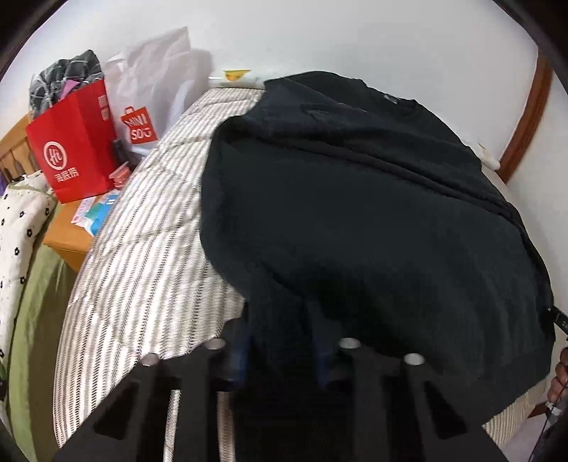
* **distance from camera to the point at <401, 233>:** 15 cm
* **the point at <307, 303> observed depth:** 11 cm
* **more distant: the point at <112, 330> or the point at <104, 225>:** the point at <104, 225>
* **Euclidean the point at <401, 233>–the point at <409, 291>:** 5 cm
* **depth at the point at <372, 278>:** 12 cm
